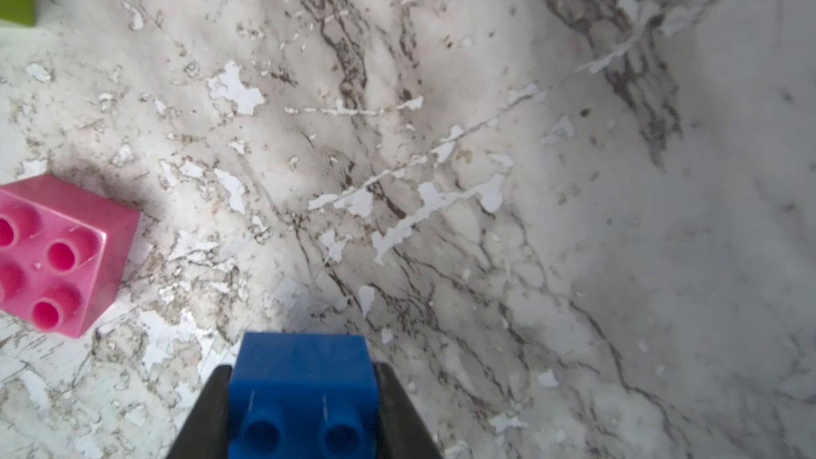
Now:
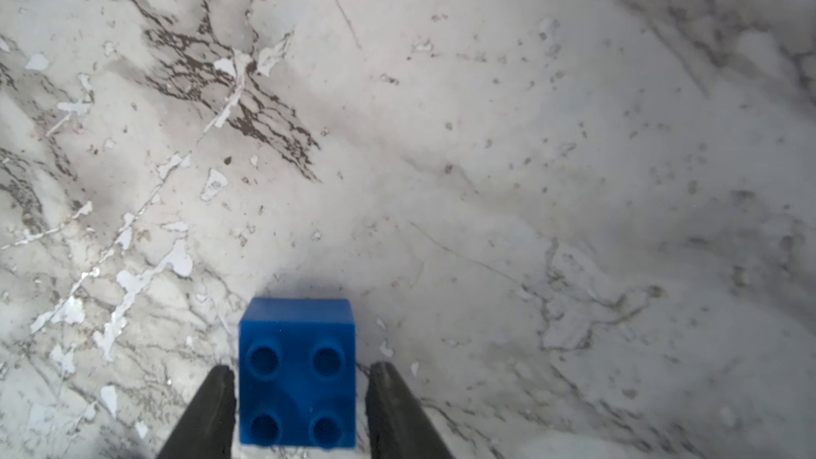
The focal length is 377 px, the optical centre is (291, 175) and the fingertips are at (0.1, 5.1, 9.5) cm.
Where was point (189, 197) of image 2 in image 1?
[528, 135]
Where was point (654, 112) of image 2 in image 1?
out of view
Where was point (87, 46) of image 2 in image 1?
out of view
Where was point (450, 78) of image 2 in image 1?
out of view
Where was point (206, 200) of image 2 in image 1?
[544, 144]
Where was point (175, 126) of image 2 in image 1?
[547, 53]
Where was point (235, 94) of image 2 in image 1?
[626, 44]
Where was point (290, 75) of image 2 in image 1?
[691, 48]
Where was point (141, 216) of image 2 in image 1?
[470, 135]
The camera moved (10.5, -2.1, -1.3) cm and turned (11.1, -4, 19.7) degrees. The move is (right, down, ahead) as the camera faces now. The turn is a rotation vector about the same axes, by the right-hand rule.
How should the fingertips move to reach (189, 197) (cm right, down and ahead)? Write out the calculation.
Match in image 1: (528, 135)
Lens distortion: small
Corrected for the turn = (528, 135) rotated by (-11.1, 4, -19.7) degrees = (544, 123)
Parallax in x = 544 − 189 = 355 px
Pixels from centre = 544 − 291 = 253 px
Depth = (focal length × move right − pixels from centre × move ahead) ÷ parallax = (377 × 10.5 − 253 × (-1.3)) ÷ 355 = (3958.5 − (-328.9)) ÷ 355 = 4287.4 ÷ 355 = 12.1 cm
Right of the camera = (x − centre x) × depth ÷ focal length = (189 − 291) × 12.1 ÷ 377 = -3.3 cm
Down from the camera = (y − centre y) × depth ÷ focal length = (197 − 175) × 12.1 ÷ 377 = 0.7 cm
From the fingertips = (right, down, depth) − fingertips = (-3.3, 0.7, 12.1) − (0.1, 5.1, 9.5) = (-3.4, -4.4, 2.6) cm
Is that point where the fingertips would close? no
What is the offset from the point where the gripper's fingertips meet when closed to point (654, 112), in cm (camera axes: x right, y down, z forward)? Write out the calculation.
Match in image 1: out of view, so can't triangulate
Estimated depth ≈ 11.3 cm
Right of the camera = (x − centre x) × depth ÷ focal length = (654 − 291) × 11.3 ÷ 377 = 10.9 cm
Down from the camera = (y − centre y) × depth ÷ focal length = (112 − 175) × 11.3 ÷ 377 = -1.9 cm
From the fingertips = (right, down, depth) − fingertips = (10.9, -1.9, 11.3) − (0.1, 5.1, 9.5) = (10.8, -7.0, 1.8) cm
Is that point where the fingertips would close? no
